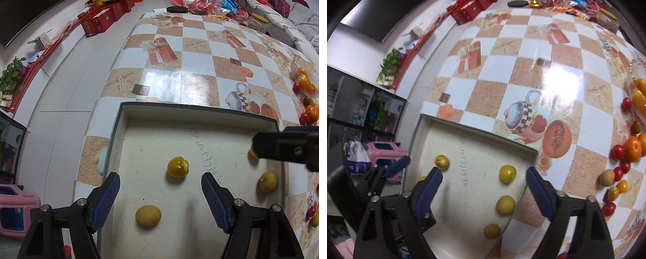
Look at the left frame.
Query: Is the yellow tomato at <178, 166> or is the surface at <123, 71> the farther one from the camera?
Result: The surface at <123, 71> is farther.
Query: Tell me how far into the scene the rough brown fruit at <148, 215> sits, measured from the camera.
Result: Around 0.116 m.
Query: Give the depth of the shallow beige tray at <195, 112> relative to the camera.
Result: About 0.159 m from the camera.
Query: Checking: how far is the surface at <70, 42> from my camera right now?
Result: It's 1.151 m away.
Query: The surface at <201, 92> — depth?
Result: Approximately 0.203 m.
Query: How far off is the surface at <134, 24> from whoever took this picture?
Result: Depth: 1.419 m.
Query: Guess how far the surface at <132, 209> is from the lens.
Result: Roughly 0.139 m from the viewpoint.
